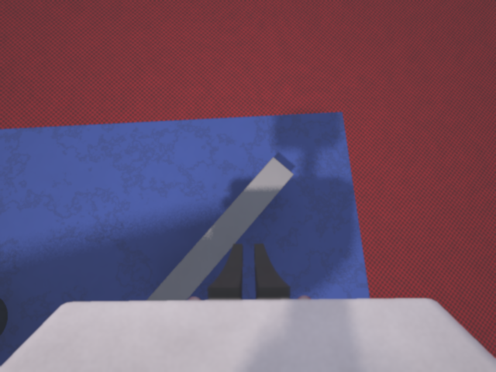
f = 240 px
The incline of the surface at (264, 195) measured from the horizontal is 0 deg.
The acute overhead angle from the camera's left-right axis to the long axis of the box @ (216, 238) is 49 deg.
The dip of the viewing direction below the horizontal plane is 80 deg.
